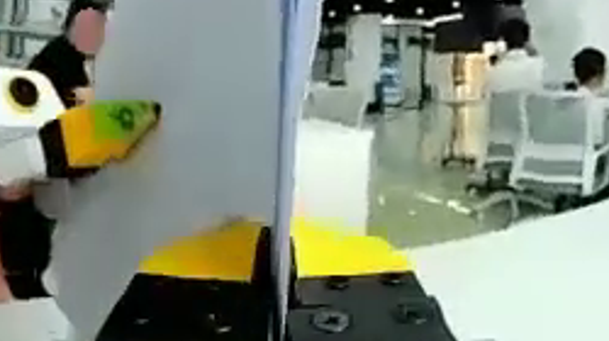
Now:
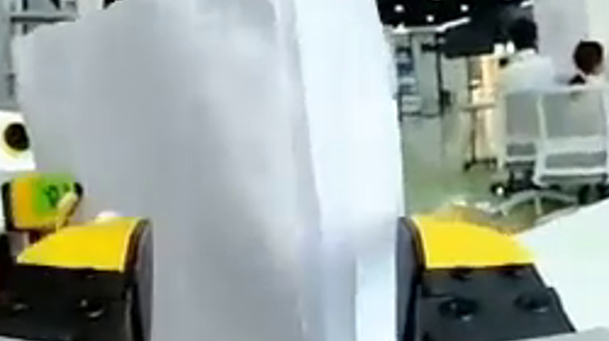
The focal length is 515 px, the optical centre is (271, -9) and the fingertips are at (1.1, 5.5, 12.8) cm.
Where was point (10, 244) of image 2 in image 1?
[39, 202]
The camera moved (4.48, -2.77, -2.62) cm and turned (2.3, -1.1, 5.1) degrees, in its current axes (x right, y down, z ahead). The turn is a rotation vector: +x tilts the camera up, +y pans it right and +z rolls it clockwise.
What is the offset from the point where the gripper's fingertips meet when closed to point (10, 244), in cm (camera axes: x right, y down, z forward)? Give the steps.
Same point in image 1: (39, 202)
Lens distortion: too large to triangulate
Depth ~ 25.4 cm
Right of the camera ~ -15.7 cm
Down from the camera ~ 15.3 cm
From the fingertips = (right, down, depth) - fingertips = (-15.7, 15.3, 25.4) - (1.1, 5.5, 12.8) = (-16.8, 9.8, 12.6) cm
Between the fingers? no
